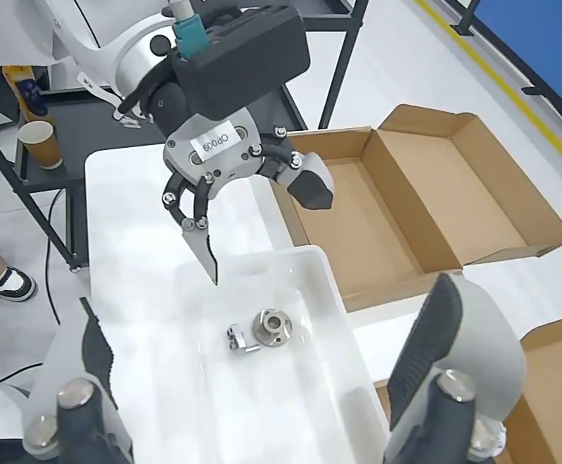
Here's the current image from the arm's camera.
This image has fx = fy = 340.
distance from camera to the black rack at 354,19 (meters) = 0.72
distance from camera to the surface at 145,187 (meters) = 0.56
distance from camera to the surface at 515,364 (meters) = 0.08
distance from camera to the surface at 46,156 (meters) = 0.74
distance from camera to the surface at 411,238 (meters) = 0.58
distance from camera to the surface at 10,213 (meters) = 1.12
